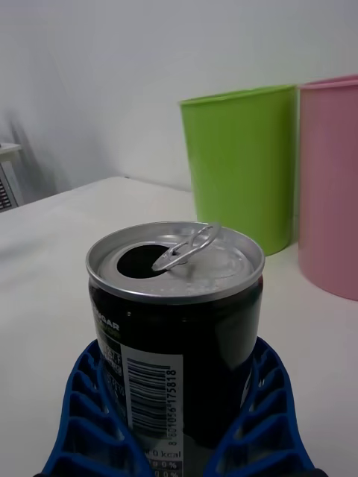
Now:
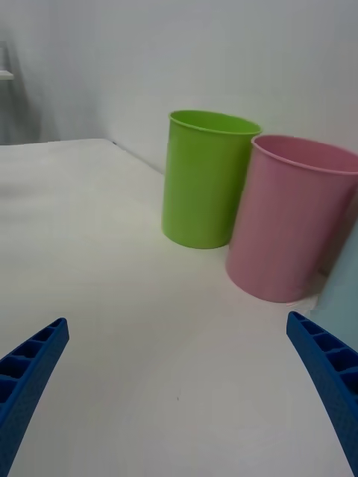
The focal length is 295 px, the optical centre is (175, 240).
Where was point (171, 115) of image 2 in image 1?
[181, 103]
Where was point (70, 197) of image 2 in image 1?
[89, 238]
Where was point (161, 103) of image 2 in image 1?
[165, 115]
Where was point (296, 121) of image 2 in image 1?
[340, 63]
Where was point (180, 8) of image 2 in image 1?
[161, 4]
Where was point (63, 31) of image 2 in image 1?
[54, 87]
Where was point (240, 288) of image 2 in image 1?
[335, 294]
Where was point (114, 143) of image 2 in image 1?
[126, 177]
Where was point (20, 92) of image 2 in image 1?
[31, 161]
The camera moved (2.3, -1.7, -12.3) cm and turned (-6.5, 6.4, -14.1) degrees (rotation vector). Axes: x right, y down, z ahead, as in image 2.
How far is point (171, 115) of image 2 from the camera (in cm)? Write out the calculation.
In image 1: (181, 103)
Lens distortion: small
With the camera's turn undone = (181, 103) rotated by (6.5, -6.4, 14.1) degrees = (187, 63)
Shift in y = 63 − 115 = -52 px
Pixels from centre = 63 − 240 = -177 px
Depth = (focal length × move down − pixels from centre × move ahead) ÷ shift = (295 × (-1.7) − (-177) × (-12.3)) ÷ (-52) = (-501.5 − 2177.1) ÷ (-52) = -2678.6 ÷ (-52) = 51.5 cm
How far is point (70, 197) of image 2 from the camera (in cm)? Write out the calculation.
In image 1: (89, 238)
Lens distortion: small
With the camera's turn undone = (89, 238) rotated by (6.5, -6.4, 14.1) degrees = (58, 178)
Shift in y = 178 − 197 = -19 px
Pixels from centre = 178 − 240 = -62 px
Depth = (focal length × move down − pixels from centre × move ahead) ÷ shift = (295 × (-1.7) − (-62) × (-12.3)) ÷ (-19) = (-501.5 − 762.6) ÷ (-19) = -1264.1 ÷ (-19) = 66.5 cm
